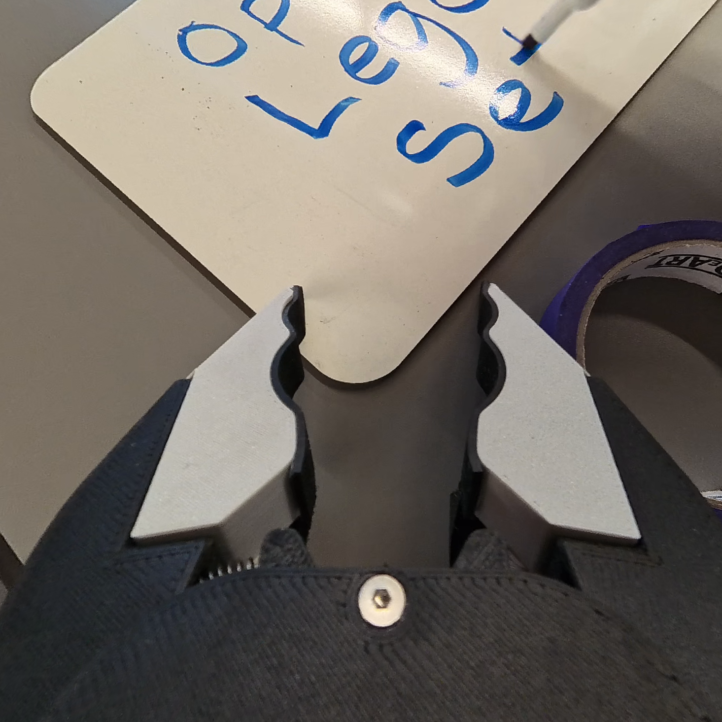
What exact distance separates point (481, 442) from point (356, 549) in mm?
82

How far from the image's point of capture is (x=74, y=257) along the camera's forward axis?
176mm

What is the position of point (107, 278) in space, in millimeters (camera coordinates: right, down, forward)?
(-104, -36, 172)

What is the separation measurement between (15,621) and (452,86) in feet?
0.688

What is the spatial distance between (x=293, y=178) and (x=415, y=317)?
82 millimetres

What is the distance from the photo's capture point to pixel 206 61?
188mm

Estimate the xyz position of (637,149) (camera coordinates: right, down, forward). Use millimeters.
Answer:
(117, -90, 149)

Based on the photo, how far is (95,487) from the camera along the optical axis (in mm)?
75

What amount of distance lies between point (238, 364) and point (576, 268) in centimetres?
12.7

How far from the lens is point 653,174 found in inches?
5.75

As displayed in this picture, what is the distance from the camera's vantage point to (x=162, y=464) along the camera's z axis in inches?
3.07

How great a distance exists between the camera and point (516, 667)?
0.047 meters

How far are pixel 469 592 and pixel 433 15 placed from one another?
0.234 metres

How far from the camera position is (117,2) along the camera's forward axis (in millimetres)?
205

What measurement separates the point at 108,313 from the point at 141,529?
12.9 cm

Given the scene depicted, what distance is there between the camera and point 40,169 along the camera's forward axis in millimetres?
188

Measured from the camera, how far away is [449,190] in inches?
6.17

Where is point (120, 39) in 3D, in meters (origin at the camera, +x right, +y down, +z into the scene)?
(-0.121, -0.164, 0.198)

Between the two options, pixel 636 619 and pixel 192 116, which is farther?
pixel 192 116

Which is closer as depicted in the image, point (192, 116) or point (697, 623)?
point (697, 623)
